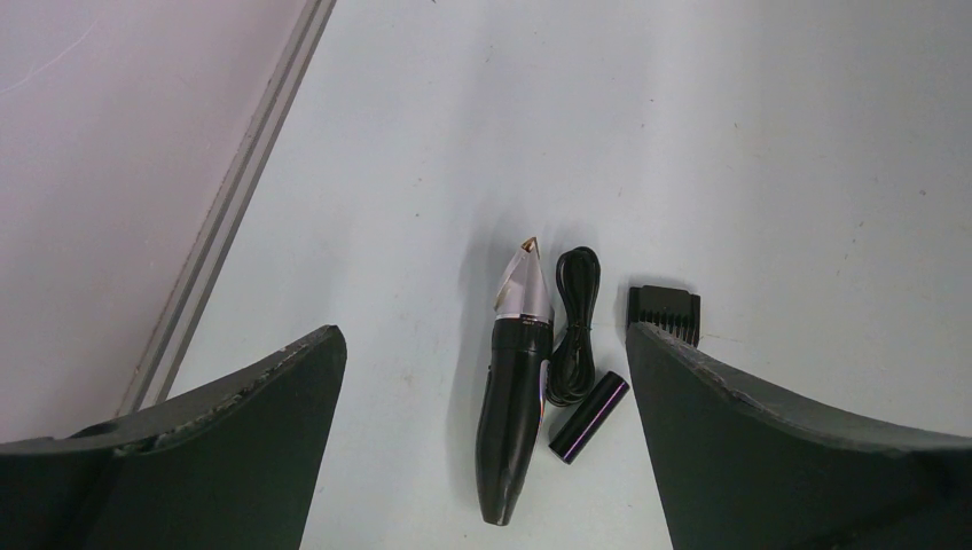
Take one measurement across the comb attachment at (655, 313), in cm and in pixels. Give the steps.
Actual size ≈ 4.9 cm
Edge pixels: (627, 310), (700, 319)
Size in the image = √((700 - 627)² + (319 - 310)²) = 74 px
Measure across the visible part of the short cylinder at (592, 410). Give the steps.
Actual size ≈ 6.5 cm
Edge pixels: (558, 455), (620, 376)
Size in the image = √((620 - 558)² + (455 - 376)²) = 100 px
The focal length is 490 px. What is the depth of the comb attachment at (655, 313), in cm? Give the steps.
Depth = focal length · actual size / size in the image = 490 · 4.9 / 74 = 32.4 cm
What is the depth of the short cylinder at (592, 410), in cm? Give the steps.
Depth = focal length · actual size / size in the image = 490 · 6.5 / 100 = 31.9 cm
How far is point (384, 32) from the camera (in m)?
0.46
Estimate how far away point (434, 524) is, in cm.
31.2
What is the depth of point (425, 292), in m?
0.37
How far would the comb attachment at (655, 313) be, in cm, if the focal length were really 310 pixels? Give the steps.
Depth = focal length · actual size / size in the image = 310 · 4.9 / 74 = 20.5 cm
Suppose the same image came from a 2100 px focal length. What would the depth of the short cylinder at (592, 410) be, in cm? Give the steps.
Depth = focal length · actual size / size in the image = 2100 · 6.5 / 100 = 136.5 cm
